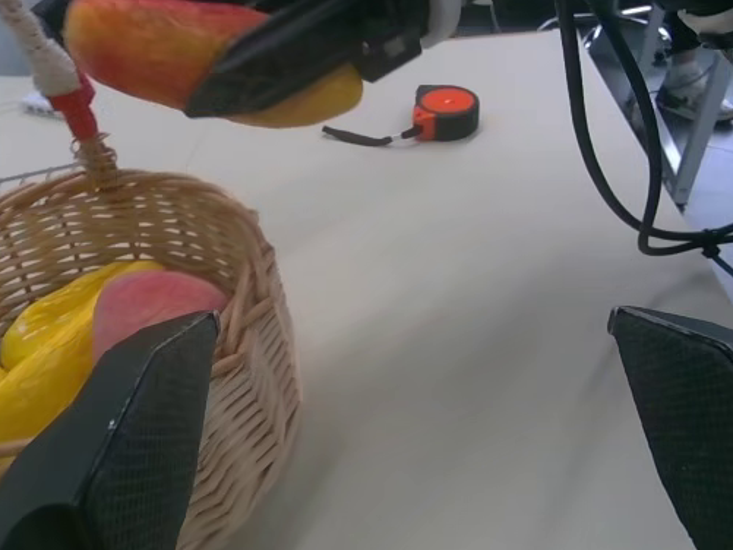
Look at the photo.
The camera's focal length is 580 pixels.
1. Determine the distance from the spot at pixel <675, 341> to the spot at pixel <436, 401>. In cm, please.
Around 22.9 cm.
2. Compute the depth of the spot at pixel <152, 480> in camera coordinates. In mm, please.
Its depth is about 69 mm.
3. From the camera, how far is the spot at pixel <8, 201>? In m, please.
It's roughly 0.307 m from the lens.
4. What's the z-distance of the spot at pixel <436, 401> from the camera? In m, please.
About 0.307 m from the camera.
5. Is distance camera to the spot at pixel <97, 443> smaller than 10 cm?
yes
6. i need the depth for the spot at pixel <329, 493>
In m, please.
The depth is 0.269 m.
